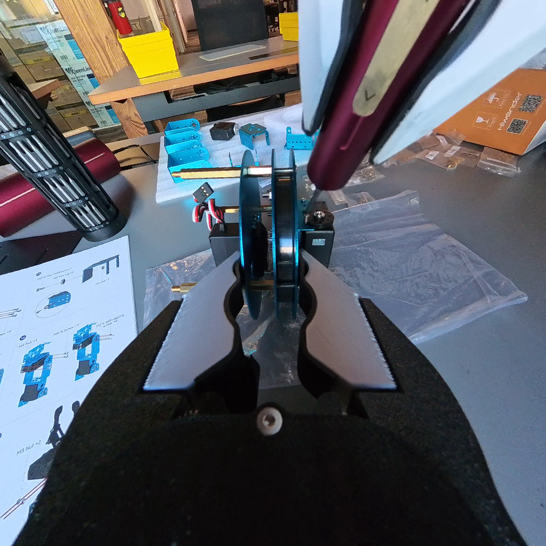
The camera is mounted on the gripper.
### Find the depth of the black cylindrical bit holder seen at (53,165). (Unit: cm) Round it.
about 24 cm

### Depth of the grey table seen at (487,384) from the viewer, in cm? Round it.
about 15 cm

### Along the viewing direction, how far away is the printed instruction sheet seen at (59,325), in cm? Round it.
about 22 cm

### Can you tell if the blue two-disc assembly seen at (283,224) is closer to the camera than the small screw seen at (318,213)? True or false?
true

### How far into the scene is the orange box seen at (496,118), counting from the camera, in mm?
about 308 mm

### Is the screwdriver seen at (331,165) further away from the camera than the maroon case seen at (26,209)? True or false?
false

